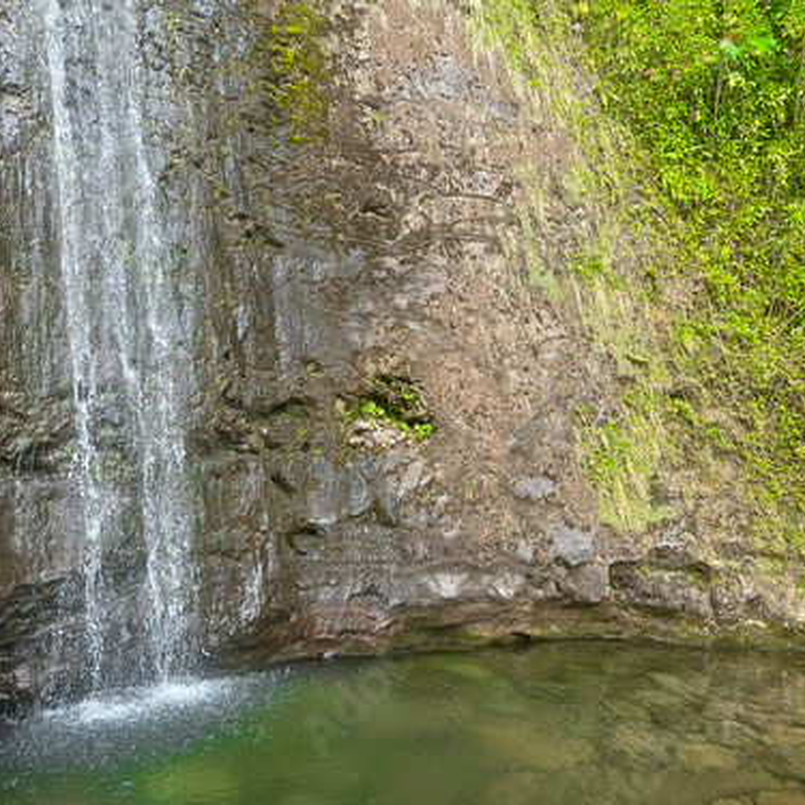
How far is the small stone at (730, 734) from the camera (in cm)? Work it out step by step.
Edges: (707, 729), (759, 741)
True span ≈ 27.6 cm
Span in the image = √((759 − 707)² + (741 − 729)²) = 53 px
Focal length ≈ 780 px
Depth = focal length × true span / span in the image = 780 × 27.6 / 53 = 406.2 cm
